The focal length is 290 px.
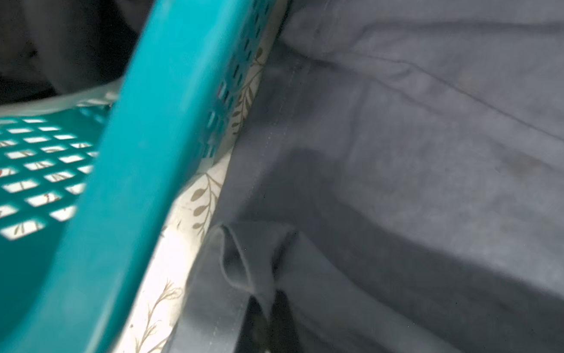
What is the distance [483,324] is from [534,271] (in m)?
0.027

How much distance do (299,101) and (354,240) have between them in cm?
6.5

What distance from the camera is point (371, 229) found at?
0.134 meters

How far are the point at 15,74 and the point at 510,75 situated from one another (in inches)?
7.44

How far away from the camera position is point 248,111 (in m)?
0.144

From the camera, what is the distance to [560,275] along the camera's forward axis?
0.401 feet

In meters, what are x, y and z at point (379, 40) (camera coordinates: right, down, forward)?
(0.045, -0.059, 0.132)

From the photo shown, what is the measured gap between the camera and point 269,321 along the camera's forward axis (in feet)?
0.274

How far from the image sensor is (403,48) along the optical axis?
13.1 centimetres

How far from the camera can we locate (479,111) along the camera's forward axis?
0.126 m

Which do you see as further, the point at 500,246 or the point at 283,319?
the point at 500,246

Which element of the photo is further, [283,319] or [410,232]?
[410,232]

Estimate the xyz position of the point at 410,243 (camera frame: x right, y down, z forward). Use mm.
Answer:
(55, 26, 131)

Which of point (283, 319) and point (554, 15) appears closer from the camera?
point (283, 319)

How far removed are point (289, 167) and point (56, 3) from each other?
10.2 cm

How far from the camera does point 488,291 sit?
12.6 cm

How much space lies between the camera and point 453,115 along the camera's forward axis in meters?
0.128

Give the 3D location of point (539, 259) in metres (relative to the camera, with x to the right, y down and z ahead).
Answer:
(0.100, 0.029, 0.123)

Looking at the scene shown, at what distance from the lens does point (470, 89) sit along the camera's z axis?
0.126 meters

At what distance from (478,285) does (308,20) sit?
13.1cm

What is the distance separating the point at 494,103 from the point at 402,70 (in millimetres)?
39
